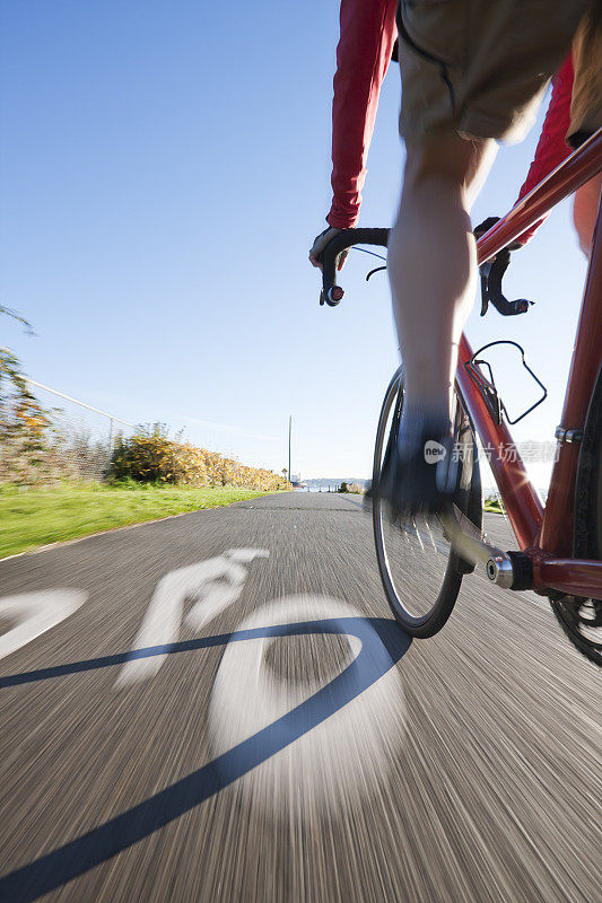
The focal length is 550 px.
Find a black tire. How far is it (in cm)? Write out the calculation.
Location: (441, 550)
Edge pixels: (400, 367), (422, 638)
Apparent size = sqrt((422 - 400)**2 + (638 - 367)**2) = 272 px
Physical size ~ 61.9 cm
Depth = focal length * physical size / apparent size = 550 * 61.9 / 272 = 125.2 cm
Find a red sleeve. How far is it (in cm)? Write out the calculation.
Location: (550, 140)
Edge pixels: (523, 244), (570, 57)
Apparent size = sqrt((570 - 523)**2 + (244 - 57)**2) = 193 px
Physical size ~ 41.5 cm
Depth = focal length * physical size / apparent size = 550 * 41.5 / 193 = 118.3 cm
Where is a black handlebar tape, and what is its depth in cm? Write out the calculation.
Location: (334, 253)
Edge pixels: (321, 303), (366, 229)
Apparent size = sqrt((366 - 321)**2 + (303 - 229)**2) = 87 px
Physical size ~ 19.1 cm
Depth = focal length * physical size / apparent size = 550 * 19.1 / 87 = 120.7 cm
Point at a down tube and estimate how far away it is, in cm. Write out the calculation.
Location: (502, 468)
Edge pixels: (461, 340), (535, 541)
Apparent size = sqrt((535 - 461)**2 + (541 - 340)**2) = 214 px
Physical size ~ 41.1 cm
Depth = focal length * physical size / apparent size = 550 * 41.1 / 214 = 105.6 cm
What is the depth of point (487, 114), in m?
0.851
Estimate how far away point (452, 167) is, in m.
0.928
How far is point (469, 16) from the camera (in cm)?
80.4
